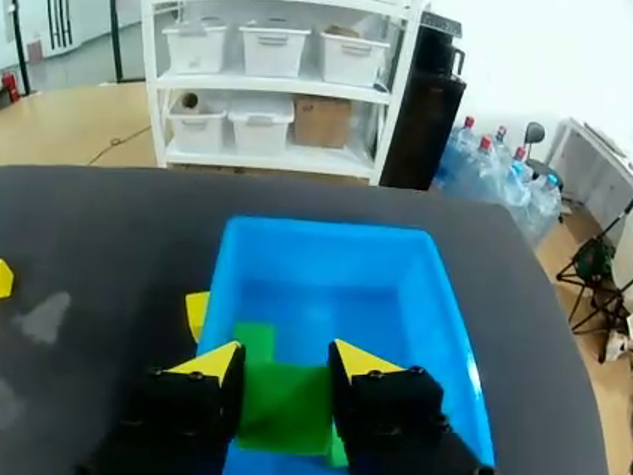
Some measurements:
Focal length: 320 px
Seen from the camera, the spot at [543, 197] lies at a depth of 123.1 cm.
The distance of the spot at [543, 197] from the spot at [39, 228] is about 173.9 cm.
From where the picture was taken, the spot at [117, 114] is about 205.7 cm away.
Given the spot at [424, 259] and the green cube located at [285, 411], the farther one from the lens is the spot at [424, 259].
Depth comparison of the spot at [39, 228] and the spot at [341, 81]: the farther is the spot at [341, 81].
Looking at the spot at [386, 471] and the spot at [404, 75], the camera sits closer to the spot at [386, 471].
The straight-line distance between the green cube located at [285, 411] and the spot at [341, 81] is 140.6 cm.
